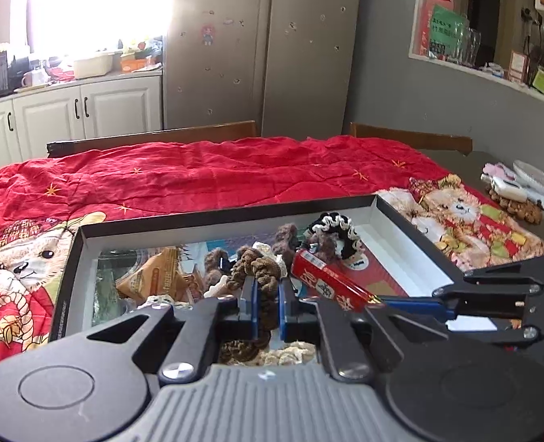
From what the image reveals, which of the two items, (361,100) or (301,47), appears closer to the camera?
(301,47)

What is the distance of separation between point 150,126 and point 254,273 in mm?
1611

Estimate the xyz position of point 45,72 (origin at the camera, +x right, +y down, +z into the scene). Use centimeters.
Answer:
(-132.3, -85.7, 122.5)

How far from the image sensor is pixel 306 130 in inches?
57.98

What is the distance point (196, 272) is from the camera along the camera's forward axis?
25.3 centimetres

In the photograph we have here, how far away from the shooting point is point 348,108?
1559 mm

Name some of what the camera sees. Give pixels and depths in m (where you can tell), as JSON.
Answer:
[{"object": "tube", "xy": [327, 284], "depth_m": 0.204}, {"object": "shallow black-rimmed box", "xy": [230, 213], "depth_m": 0.286}, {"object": "brown scrunchie", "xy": [261, 274]}, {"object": "red bear-print cloth", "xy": [210, 173], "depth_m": 0.411}]

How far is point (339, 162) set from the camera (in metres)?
0.506

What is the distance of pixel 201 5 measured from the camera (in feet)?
3.235

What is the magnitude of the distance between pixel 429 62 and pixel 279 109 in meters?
0.736

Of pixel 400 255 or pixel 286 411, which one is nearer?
pixel 286 411

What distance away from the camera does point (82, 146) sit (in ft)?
1.714

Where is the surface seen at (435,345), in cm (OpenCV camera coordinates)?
(4.3, 3.3, 6.5)

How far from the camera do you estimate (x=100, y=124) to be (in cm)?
140.7

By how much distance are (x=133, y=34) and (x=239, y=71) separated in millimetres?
873

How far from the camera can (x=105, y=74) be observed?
1366mm

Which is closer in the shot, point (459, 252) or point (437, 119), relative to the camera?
point (459, 252)

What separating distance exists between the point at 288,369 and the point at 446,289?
14.6 centimetres
